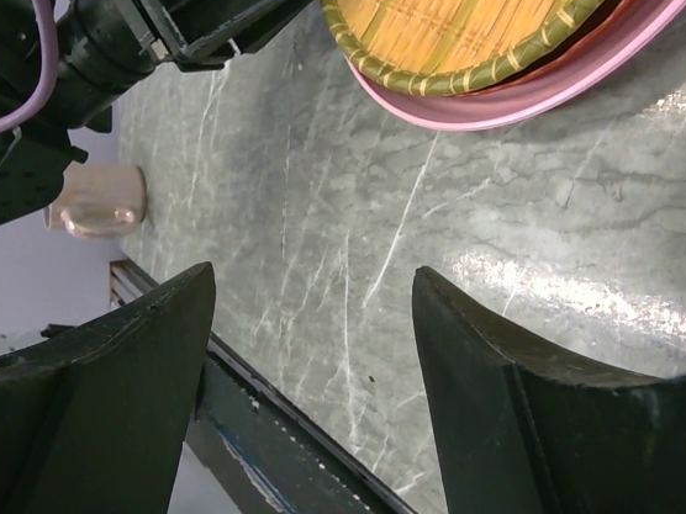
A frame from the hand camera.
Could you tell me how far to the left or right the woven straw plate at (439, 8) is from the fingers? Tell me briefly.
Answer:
Approximately 5.5 centimetres to the right.
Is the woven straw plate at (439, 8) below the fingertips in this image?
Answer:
No.
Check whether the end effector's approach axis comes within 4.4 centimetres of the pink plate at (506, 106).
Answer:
No
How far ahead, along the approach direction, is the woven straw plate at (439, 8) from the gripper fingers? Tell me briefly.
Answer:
13.3 centimetres ahead.
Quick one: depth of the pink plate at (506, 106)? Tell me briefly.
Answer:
The depth is 19.1 centimetres.
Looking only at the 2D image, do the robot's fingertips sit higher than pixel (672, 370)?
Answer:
Yes.
